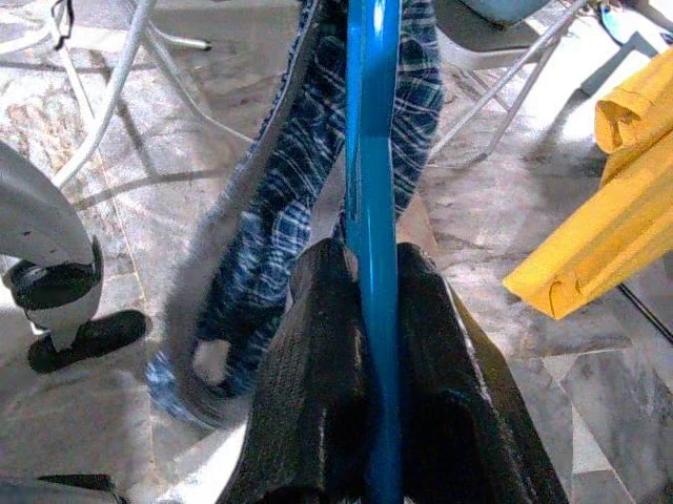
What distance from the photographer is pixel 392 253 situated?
7.1 cm

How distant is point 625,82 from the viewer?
56.2 cm

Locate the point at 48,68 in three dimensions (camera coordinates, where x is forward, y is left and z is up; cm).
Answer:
(104.8, 71.7, 43.5)

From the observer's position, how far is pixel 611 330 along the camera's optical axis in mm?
993

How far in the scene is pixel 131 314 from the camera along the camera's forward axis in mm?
767

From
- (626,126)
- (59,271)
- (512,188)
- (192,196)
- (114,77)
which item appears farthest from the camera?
(512,188)

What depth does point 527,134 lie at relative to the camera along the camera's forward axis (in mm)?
1317

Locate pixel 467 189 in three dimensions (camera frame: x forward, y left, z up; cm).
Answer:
(113.4, -34.9, 14.6)

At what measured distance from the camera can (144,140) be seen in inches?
39.23

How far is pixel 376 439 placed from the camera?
61 mm

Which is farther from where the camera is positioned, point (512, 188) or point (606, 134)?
point (512, 188)

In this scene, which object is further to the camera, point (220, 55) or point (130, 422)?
point (220, 55)

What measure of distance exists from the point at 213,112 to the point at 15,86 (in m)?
0.453

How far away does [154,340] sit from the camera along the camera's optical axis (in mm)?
770

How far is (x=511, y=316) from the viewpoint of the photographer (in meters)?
0.961

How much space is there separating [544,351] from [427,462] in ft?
3.305

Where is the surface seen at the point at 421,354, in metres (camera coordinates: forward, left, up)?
(0.060, -0.012, -0.016)

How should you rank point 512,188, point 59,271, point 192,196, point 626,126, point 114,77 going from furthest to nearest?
1. point 512,188
2. point 192,196
3. point 114,77
4. point 626,126
5. point 59,271

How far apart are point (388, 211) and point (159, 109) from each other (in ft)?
3.709

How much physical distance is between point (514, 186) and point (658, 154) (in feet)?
1.903

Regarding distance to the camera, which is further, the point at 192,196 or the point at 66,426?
the point at 192,196

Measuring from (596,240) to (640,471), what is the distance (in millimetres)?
506

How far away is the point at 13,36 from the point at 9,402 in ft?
3.028
